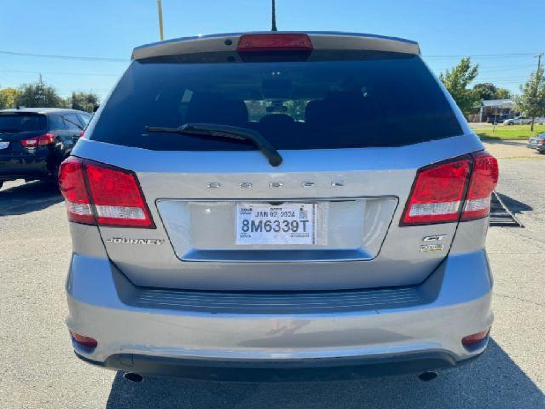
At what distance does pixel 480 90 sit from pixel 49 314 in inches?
1480

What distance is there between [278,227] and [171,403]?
1.25 m

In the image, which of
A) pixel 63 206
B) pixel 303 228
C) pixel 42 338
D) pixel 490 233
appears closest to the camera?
pixel 303 228

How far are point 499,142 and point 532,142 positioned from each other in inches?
391

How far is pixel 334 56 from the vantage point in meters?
2.04

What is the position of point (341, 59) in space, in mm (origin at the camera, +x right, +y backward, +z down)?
(325, -2031, -684)

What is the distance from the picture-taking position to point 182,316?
164 centimetres

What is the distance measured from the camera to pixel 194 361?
1.67 metres

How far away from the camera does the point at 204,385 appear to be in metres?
2.39

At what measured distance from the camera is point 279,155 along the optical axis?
1.64m

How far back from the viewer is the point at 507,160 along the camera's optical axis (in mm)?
14852

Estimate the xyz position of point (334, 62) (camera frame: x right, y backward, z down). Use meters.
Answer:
(0.29, -2.03, -0.67)

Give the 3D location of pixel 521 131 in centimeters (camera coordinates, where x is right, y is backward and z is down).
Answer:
(2221, -3834, -647)

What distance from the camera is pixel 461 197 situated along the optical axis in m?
1.73

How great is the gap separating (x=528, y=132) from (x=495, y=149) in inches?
797

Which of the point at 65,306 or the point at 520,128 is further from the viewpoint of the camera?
the point at 520,128

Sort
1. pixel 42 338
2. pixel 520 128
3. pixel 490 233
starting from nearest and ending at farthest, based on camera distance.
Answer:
pixel 42 338 < pixel 490 233 < pixel 520 128

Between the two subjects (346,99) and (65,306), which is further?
(65,306)

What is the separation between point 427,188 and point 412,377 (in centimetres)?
129

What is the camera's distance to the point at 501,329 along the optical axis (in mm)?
3010

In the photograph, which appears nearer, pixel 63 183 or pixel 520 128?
pixel 63 183

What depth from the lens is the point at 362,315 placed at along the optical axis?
162 cm

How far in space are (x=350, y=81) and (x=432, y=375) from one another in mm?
1362
